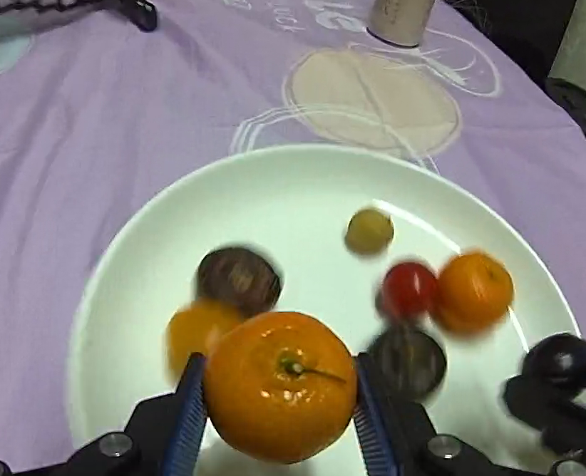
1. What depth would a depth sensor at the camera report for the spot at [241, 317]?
~0.185m
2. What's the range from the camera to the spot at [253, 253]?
~0.213m
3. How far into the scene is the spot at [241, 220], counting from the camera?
~0.241m
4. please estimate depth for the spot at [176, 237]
~0.217m
